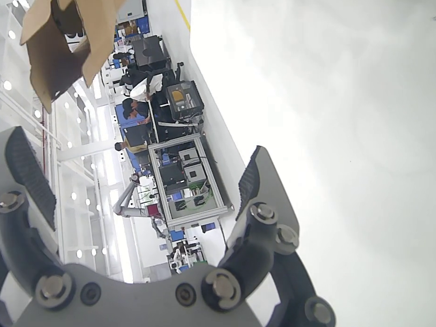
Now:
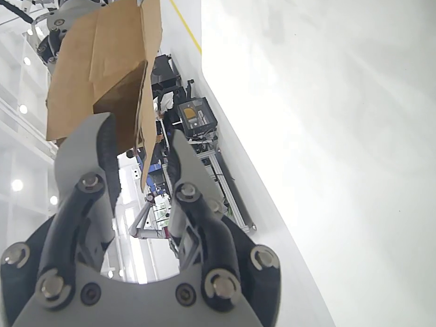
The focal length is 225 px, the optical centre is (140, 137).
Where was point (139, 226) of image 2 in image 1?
[123, 204]
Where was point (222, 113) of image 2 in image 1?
[210, 97]
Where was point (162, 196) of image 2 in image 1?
[147, 177]
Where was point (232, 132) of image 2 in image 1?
[218, 116]
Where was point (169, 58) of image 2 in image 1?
[160, 39]
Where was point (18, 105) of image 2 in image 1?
[2, 81]
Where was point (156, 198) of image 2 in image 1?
[141, 178]
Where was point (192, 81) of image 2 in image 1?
[182, 64]
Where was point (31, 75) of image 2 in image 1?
[16, 50]
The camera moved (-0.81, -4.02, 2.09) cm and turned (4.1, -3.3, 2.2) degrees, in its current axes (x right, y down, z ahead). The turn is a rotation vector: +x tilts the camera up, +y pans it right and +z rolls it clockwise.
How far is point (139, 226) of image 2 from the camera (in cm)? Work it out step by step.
Same point in image 1: (123, 204)
Lens distortion: small
Without the rotation = (123, 204) rotated by (-4.1, 3.3, -2.2) degrees = (139, 222)
Shift in y = 222 - 226 = -4 px, too small to triangulate
Estimated depth ~ 346.2 cm
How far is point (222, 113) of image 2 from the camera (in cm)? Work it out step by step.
Same point in image 1: (210, 97)
Lens distortion: small
Without the rotation = (210, 97) rotated by (-4.1, 3.3, -2.2) degrees = (222, 110)
Shift in y = 110 - 113 = -3 px, too small to triangulate
Estimated depth ~ 265.8 cm
